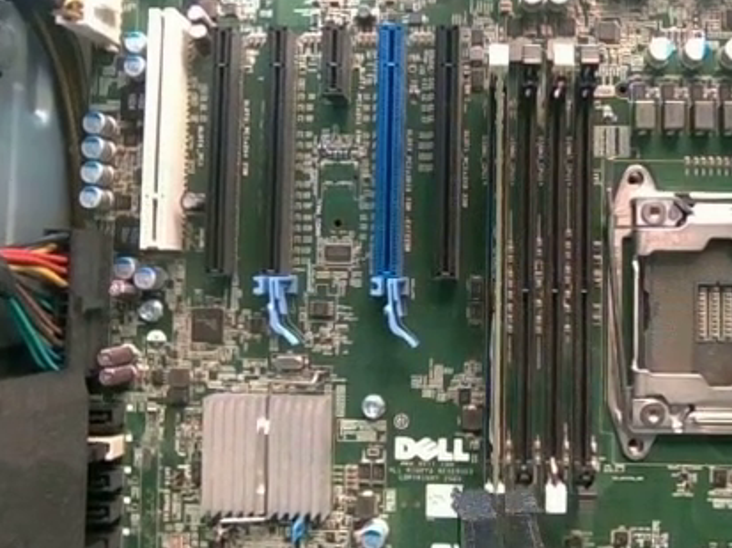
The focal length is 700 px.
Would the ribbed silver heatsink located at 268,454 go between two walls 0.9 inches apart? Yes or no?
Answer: No.
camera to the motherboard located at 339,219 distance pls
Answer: About 10.1 inches.
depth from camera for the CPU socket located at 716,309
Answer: About 9.7 inches.
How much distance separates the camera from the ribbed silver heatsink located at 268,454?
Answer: About 9.6 inches.
